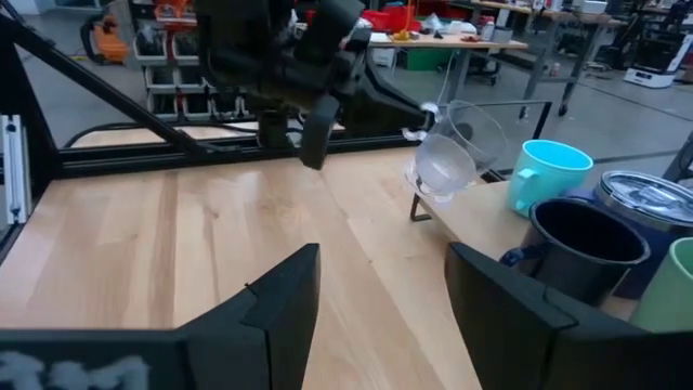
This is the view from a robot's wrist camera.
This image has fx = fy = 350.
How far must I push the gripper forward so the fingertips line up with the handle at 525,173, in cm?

31.9 cm

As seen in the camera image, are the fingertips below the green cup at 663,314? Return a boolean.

false

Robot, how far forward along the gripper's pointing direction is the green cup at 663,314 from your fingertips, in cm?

10.8 cm

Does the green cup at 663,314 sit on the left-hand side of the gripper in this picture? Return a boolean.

false

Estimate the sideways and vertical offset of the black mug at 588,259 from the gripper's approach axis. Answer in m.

right: 0.192 m; down: 0.097 m

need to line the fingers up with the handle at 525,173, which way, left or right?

right

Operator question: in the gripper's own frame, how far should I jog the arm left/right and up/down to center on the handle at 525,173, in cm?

right: 21.0 cm; down: 7.1 cm

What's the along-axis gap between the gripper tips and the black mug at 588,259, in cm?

15.9 cm

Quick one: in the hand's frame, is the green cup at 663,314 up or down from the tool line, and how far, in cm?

down: 11.2 cm

